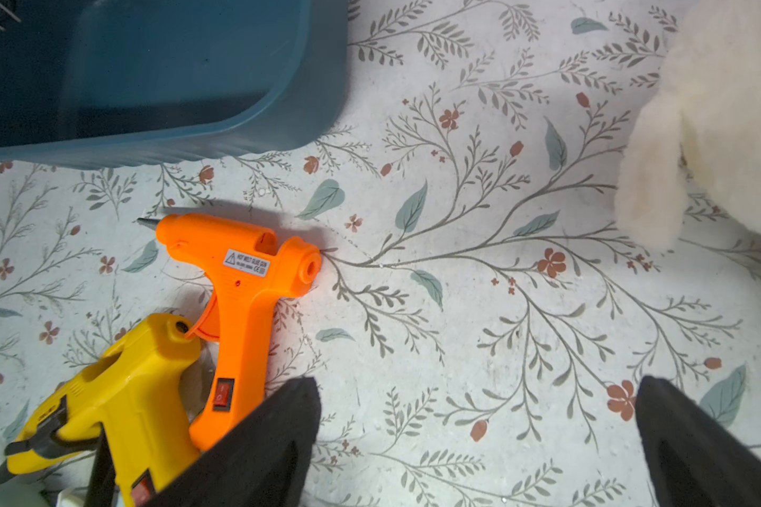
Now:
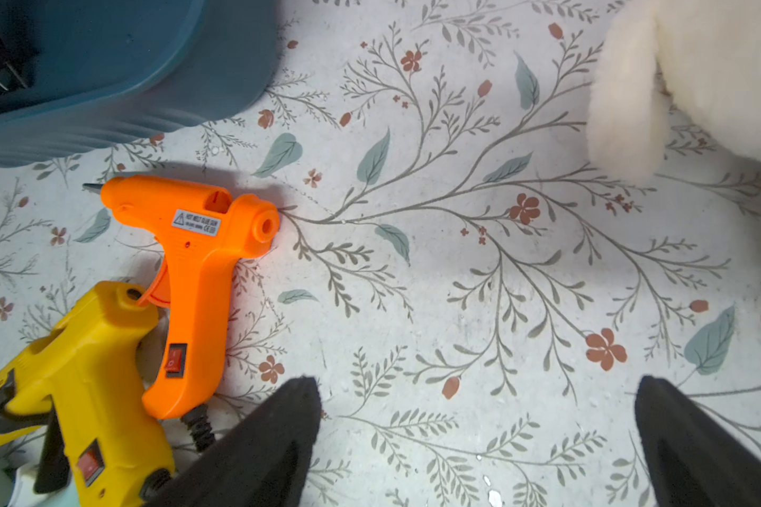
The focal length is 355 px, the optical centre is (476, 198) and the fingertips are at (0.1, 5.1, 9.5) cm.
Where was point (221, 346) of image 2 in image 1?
[261, 380]
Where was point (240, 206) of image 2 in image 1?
[288, 250]
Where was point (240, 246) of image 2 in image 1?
[287, 287]
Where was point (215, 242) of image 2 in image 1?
[264, 282]
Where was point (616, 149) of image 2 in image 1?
[643, 222]
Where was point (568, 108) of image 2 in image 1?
[593, 171]
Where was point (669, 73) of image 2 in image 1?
[692, 160]
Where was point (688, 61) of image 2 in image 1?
[710, 153]
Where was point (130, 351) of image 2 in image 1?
[175, 382]
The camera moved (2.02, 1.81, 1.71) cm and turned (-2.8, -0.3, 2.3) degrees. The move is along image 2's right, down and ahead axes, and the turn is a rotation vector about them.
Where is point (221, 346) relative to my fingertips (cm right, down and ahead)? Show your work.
Same point in image 1: (261, 380)
Lens distortion: small
Without the rotation = (261, 380) rotated by (2.8, 0.3, -2.3) degrees = (276, 366)
Disparity in x = 276 - 221 = 55 px
Pixels from centre = 276 - 476 = -200 px
Depth = (focal length * move right - pixels from centre * move ahead) / disparity = (355 * 2.02 - (-200) * 1.71) / 55 = (717.1 - (-342)) / 55 = 1059.1 / 55 = 19.3 cm
Right of the camera ~ -13.9 cm
Down from the camera ~ 7.5 cm
From the fingertips = (right, down, depth) - fingertips = (-13.9, 7.5, 19.3) - (0.1, 5.1, 9.5) = (-14.0, 2.4, 9.8) cm
Would closing now pinch that exact spot? no
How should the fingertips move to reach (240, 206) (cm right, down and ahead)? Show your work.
Same point in image 1: (288, 250)
Lens distortion: small
Without the rotation = (288, 250) rotated by (2.8, 0.3, -2.3) degrees = (293, 240)
Disparity in x = 293 - 240 = 53 px
Pixels from centre = 293 - 476 = -183 px
Depth = (focal length * move right - pixels from centre * move ahead) / disparity = (355 * 2.02 - (-183) * 1.71) / 53 = (717.1 - (-312.93)) / 53 = 1030.03 / 53 = 19.4 cm
Right of the camera = (x - centre x) * depth / focal length = (240 - 476) * 19.4 / 355 = -12.9 cm
Down from the camera = (y - centre y) * depth / focal length = (206 - 198) * 19.4 / 355 = 0.4 cm
From the fingertips = (right, down, depth) - fingertips = (-12.9, 0.4, 19.4) - (0.1, 5.1, 9.5) = (-13.0, -4.7, 9.9) cm
Would closing now pinch that exact spot? no
